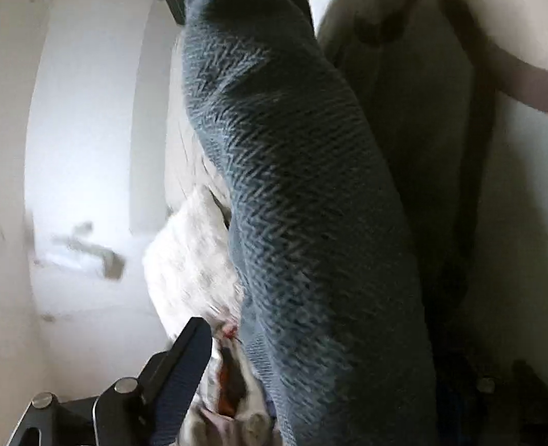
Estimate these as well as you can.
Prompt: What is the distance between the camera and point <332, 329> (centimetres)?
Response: About 5.5 centimetres.

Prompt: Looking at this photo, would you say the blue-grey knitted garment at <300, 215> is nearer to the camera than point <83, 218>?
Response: Yes.

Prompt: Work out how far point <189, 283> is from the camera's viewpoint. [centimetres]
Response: About 76.7 centimetres.

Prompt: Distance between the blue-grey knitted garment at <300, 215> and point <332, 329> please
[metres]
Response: About 0.022 metres.

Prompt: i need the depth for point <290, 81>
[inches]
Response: About 2.5 inches.

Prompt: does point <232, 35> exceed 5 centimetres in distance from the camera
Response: Yes.

